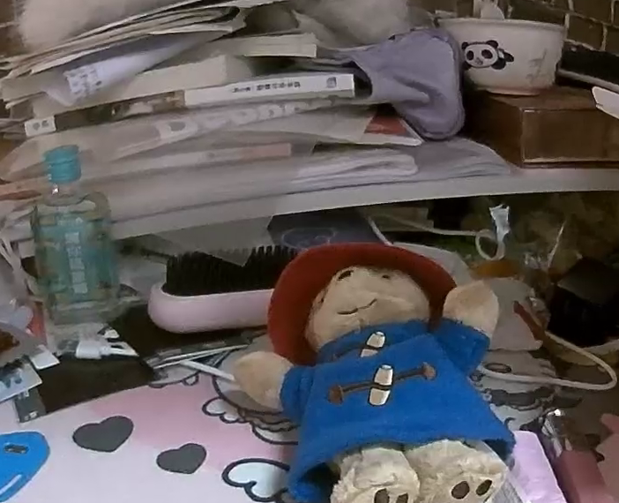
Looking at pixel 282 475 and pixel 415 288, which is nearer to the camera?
pixel 282 475

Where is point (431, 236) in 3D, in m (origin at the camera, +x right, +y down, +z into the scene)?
(0.102, -0.014, 0.448)

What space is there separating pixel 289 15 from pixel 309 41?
0.057 metres

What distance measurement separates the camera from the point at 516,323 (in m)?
0.339

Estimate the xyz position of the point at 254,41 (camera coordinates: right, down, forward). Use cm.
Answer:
(-3.9, -17.1, 41.5)

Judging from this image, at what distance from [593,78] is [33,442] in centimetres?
55.2

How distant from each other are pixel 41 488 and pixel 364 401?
0.463 ft

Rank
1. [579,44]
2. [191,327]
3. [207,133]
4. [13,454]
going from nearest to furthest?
[13,454], [191,327], [207,133], [579,44]

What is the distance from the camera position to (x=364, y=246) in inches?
9.41

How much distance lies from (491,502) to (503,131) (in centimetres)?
29.6

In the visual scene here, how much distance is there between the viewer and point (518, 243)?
441 millimetres

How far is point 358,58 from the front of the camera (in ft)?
1.303

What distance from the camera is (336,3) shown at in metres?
0.484

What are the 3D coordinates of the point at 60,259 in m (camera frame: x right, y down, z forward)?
(-0.155, 0.001, 0.316)

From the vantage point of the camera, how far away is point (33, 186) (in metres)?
0.352

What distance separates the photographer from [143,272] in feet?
1.114

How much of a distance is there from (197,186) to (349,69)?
0.149m

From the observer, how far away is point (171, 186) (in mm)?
345

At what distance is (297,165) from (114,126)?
13.5 cm

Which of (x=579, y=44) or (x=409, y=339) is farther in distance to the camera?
(x=579, y=44)

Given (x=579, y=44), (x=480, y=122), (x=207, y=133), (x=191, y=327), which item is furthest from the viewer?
(x=579, y=44)

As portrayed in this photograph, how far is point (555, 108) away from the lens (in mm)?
379

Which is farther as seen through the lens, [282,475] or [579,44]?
[579,44]
